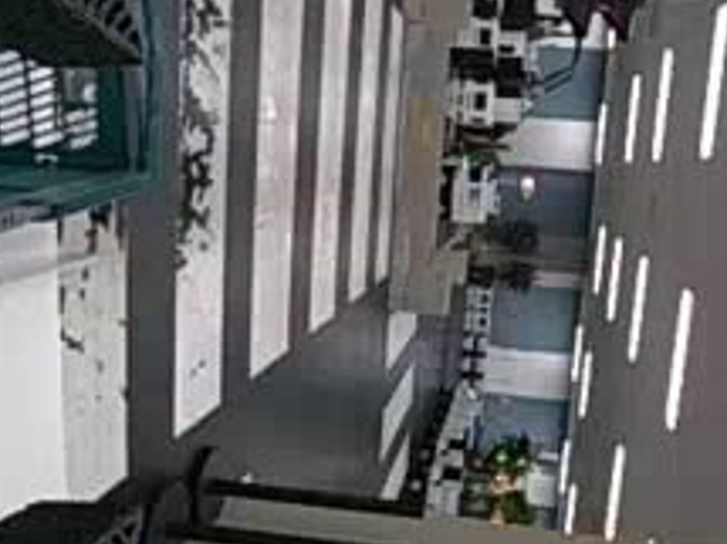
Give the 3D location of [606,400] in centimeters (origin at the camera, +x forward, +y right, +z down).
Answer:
(1001.2, 342.1, 180.4)

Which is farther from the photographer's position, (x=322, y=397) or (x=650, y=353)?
(x=650, y=353)

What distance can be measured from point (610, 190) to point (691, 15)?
535.0cm

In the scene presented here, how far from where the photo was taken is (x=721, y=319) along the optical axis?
512.9 centimetres

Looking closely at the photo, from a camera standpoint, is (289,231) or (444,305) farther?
(444,305)

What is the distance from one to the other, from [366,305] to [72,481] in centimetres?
392.8

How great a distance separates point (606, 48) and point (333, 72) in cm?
1165.1

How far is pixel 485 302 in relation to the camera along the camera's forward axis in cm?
1543.1

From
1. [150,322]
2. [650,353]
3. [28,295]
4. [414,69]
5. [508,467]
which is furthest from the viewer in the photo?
[508,467]

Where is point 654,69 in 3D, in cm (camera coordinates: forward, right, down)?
(886.9, 362.0, -252.8)

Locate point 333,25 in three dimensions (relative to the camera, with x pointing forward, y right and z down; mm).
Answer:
(4237, -164, -1412)

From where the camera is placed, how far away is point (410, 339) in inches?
340.39

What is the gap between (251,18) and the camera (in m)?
3.057

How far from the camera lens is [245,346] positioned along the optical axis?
333.9 cm

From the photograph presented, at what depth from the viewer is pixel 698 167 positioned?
625.0 centimetres

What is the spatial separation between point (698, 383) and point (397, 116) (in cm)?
337.2

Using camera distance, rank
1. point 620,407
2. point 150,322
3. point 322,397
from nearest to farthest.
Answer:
1. point 150,322
2. point 322,397
3. point 620,407

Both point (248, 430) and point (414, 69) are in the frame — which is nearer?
point (248, 430)

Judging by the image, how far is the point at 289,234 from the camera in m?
3.805

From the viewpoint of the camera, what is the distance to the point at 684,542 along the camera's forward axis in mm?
5453

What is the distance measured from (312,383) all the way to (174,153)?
229.4cm

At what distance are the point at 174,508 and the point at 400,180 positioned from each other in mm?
4662

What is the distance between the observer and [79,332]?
2074 mm
